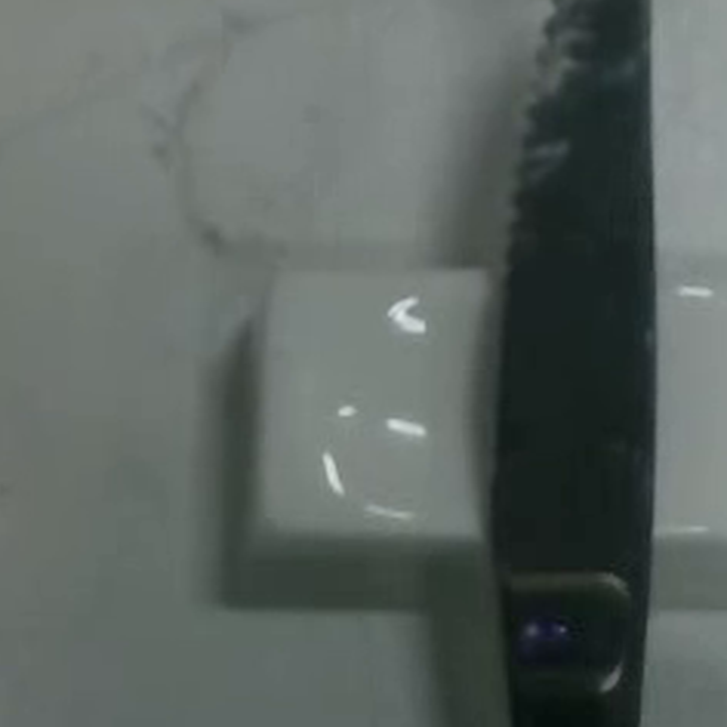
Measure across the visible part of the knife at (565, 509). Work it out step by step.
Physical size ≈ 1.6 cm
Edge pixels: (491, 508), (651, 512)
Size in pixels = √((651 − 491)² + (512 − 508)²) = 160 px
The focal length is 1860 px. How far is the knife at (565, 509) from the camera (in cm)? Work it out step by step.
Distance from the camera = focal length × physical size / size in pixels = 1860 × 1.6 / 160 = 18.6 cm
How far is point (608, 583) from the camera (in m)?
0.192
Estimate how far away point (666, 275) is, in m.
0.200
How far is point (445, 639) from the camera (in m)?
0.208
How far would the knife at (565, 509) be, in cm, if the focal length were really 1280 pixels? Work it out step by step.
Distance from the camera = focal length × physical size / size in pixels = 1280 × 1.6 / 160 = 12.8 cm
